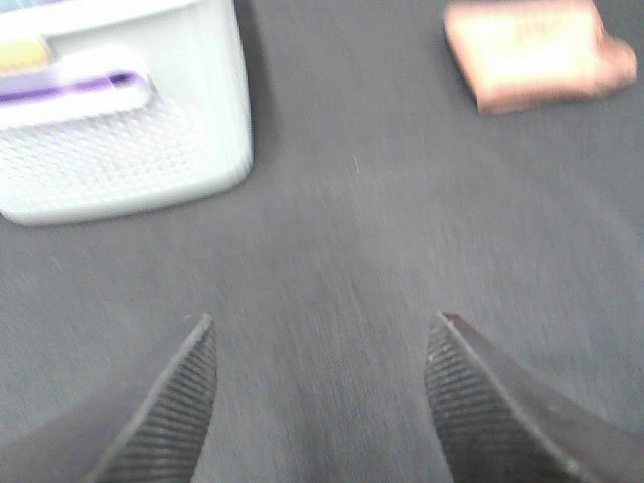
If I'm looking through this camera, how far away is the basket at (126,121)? It's 367 mm away.
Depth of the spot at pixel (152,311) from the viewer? It's roughly 392 mm from the lens.
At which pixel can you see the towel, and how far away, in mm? (538,52), 515 mm
